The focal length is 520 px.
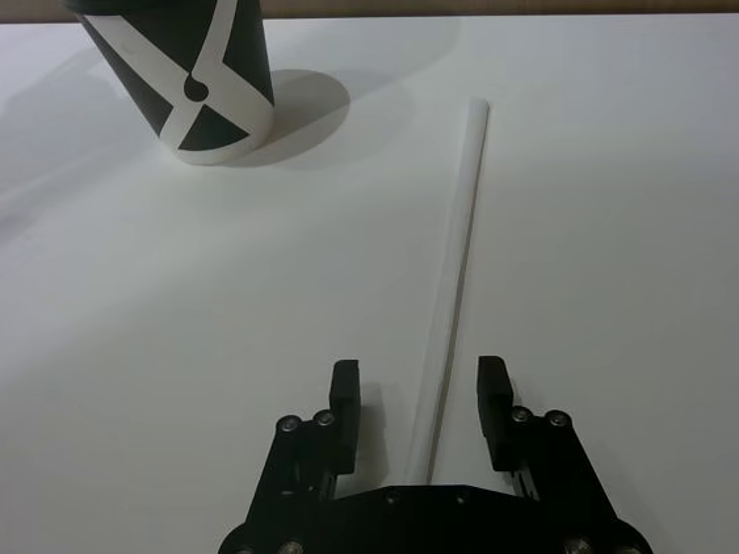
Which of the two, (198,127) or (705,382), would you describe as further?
(198,127)

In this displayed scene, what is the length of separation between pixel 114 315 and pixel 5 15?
0.367m

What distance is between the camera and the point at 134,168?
284mm

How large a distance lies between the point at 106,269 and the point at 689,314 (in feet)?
0.810

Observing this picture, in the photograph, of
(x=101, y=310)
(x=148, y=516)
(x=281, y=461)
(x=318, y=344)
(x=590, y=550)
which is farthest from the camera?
(x=101, y=310)

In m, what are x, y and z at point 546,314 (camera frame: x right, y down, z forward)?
(0.068, 0.014, 0.198)

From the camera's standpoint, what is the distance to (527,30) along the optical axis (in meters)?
0.329

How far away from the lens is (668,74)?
0.284 meters

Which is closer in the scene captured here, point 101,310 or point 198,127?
point 101,310

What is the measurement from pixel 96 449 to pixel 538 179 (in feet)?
0.710

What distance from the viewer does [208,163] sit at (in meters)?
0.276

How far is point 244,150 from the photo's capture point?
10.83 inches

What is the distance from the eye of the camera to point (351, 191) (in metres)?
0.253

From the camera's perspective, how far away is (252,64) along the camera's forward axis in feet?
0.811

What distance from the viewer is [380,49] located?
0.335 m

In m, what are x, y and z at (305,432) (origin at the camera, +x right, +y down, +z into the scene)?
(-0.018, 0.044, 0.148)

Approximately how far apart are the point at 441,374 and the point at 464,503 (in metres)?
0.076

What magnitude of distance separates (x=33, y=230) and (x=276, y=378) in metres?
0.162

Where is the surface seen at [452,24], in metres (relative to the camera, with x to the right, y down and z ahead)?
(0.056, -0.171, 0.344)

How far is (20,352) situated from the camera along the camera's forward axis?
216 mm

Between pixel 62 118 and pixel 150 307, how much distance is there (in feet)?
0.599

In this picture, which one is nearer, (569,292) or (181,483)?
(181,483)

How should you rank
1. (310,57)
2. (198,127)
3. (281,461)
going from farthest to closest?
1. (310,57)
2. (198,127)
3. (281,461)
